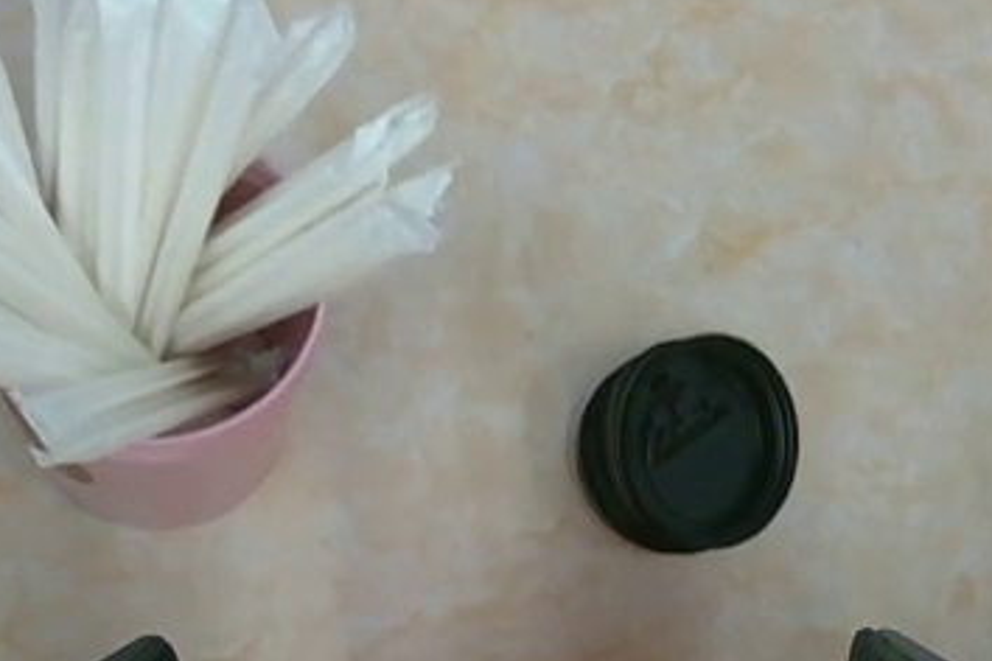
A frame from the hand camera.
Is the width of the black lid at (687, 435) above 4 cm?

yes

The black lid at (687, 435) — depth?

52.6 cm

